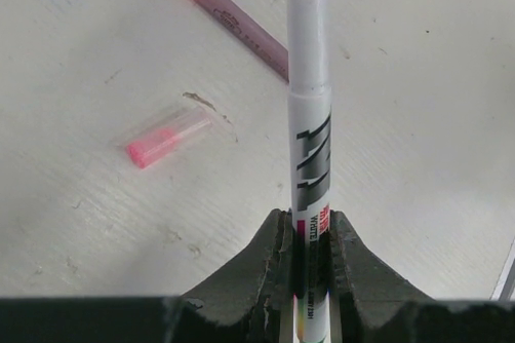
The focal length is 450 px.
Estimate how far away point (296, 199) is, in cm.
11.1
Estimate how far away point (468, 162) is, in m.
0.32
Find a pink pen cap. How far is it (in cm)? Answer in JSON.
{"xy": [186, 124], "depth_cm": 20.8}
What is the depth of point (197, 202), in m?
0.21
